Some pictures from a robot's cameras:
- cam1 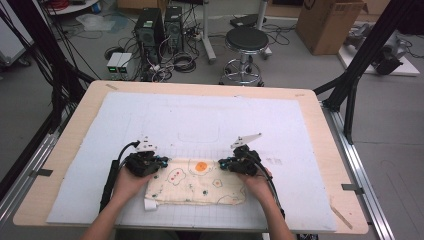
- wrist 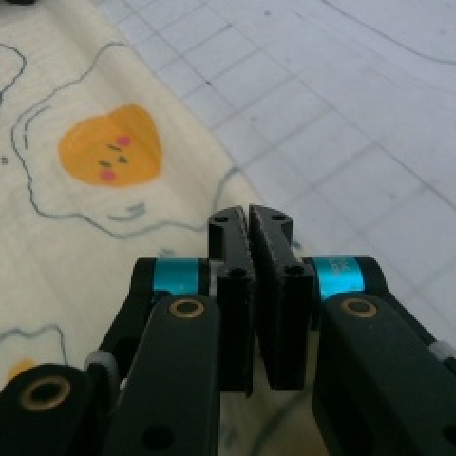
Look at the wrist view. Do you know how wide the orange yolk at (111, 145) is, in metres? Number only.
0.03
